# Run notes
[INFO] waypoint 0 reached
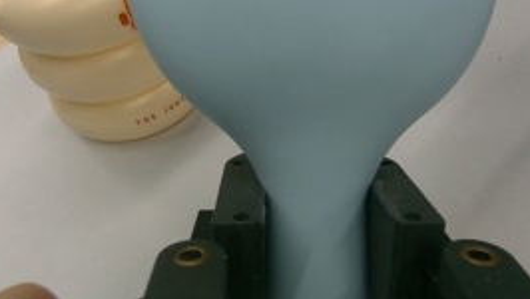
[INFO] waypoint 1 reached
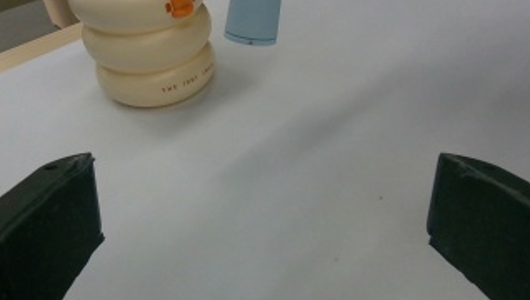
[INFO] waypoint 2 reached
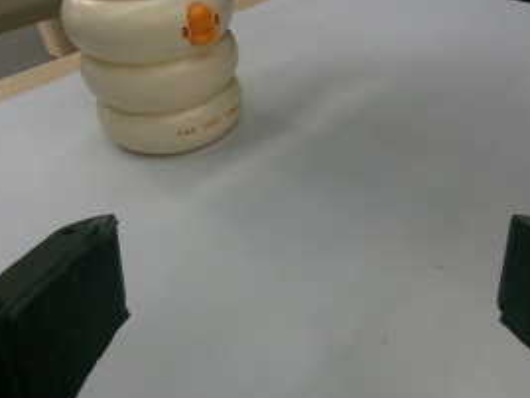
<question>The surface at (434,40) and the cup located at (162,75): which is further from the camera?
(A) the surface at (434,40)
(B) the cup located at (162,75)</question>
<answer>(A) the surface at (434,40)</answer>
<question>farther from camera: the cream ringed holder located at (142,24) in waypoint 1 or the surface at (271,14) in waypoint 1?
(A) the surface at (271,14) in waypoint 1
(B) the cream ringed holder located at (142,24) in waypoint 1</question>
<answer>(B) the cream ringed holder located at (142,24) in waypoint 1</answer>
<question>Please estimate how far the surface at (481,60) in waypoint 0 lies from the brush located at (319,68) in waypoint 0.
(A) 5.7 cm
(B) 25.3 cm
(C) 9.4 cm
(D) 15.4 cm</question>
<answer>(B) 25.3 cm</answer>
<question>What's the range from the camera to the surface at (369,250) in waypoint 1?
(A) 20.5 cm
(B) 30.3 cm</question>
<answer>(A) 20.5 cm</answer>
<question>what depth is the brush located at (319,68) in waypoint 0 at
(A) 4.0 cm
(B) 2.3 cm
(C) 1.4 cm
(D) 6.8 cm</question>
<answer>(D) 6.8 cm</answer>
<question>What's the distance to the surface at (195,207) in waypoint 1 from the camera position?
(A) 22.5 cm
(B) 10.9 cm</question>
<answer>(A) 22.5 cm</answer>
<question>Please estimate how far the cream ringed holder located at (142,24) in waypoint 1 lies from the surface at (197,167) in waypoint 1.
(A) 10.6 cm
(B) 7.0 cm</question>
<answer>(A) 10.6 cm</answer>
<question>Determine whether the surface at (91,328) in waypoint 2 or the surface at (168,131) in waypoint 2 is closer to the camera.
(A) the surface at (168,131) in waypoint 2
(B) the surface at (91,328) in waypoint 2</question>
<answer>(B) the surface at (91,328) in waypoint 2</answer>
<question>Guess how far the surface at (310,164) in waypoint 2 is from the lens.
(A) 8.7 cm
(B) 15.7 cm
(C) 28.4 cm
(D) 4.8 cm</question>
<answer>(C) 28.4 cm</answer>
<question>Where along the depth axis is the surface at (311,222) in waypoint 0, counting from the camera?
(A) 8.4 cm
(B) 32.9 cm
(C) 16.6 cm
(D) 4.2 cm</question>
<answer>(A) 8.4 cm</answer>
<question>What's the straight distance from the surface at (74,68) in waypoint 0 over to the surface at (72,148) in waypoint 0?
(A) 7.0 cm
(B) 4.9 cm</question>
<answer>(A) 7.0 cm</answer>
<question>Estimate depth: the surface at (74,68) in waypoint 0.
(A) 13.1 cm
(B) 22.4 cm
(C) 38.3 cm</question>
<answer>(B) 22.4 cm</answer>
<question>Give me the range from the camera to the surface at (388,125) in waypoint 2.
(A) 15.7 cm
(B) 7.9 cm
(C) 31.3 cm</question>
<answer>(C) 31.3 cm</answer>
